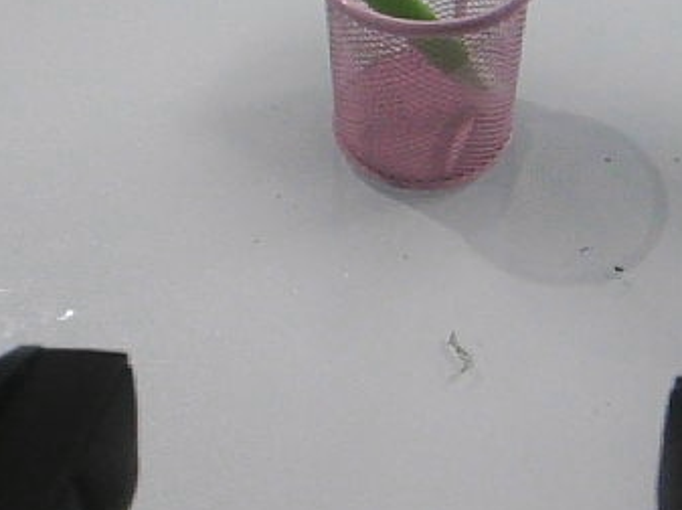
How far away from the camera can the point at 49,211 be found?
42.6 centimetres

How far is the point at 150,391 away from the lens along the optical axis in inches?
14.85

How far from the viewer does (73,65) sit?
47.2cm

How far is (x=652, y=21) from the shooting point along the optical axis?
1.543ft

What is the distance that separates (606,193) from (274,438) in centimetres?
17.2

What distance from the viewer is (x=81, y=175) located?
0.436 m

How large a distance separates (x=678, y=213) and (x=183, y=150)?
8.47 inches

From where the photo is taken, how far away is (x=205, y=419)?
0.370 m

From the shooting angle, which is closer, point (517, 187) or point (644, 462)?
point (644, 462)

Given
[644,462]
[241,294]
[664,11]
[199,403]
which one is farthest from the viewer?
[664,11]

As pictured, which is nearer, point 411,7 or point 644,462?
point 644,462

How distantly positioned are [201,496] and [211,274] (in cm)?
9.1

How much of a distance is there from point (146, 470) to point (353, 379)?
3.12 inches

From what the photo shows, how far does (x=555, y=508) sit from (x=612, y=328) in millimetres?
76

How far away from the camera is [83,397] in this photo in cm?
10.2

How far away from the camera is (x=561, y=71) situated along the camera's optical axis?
0.455 meters

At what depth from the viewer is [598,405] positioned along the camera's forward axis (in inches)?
14.30

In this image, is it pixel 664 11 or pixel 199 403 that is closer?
pixel 199 403

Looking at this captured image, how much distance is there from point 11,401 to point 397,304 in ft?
0.968

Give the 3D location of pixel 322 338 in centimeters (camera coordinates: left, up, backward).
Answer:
(0.7, -3.2, -38.5)

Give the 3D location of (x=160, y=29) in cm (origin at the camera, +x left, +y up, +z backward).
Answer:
(8.7, 10.9, -48.3)

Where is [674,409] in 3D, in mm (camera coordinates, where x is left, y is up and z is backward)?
(-36, -17, -105)

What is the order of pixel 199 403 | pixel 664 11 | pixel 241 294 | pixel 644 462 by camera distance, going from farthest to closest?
pixel 664 11
pixel 241 294
pixel 199 403
pixel 644 462
